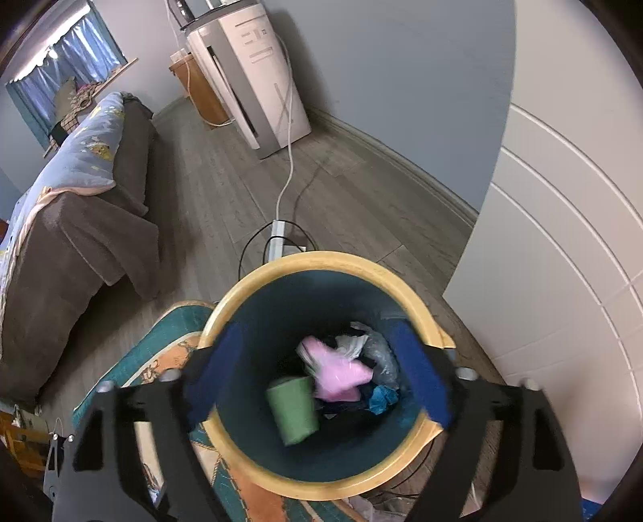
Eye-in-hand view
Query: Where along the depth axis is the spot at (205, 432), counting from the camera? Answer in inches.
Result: approx. 8.7 inches
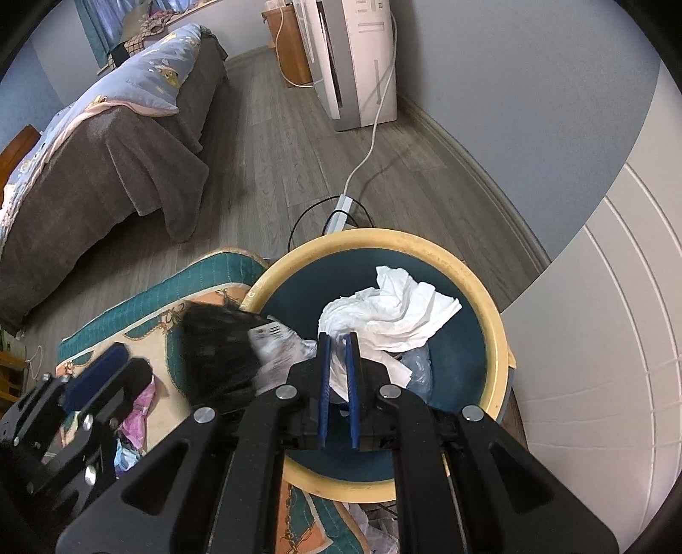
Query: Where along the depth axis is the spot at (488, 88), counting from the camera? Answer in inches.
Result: approx. 15.1 inches
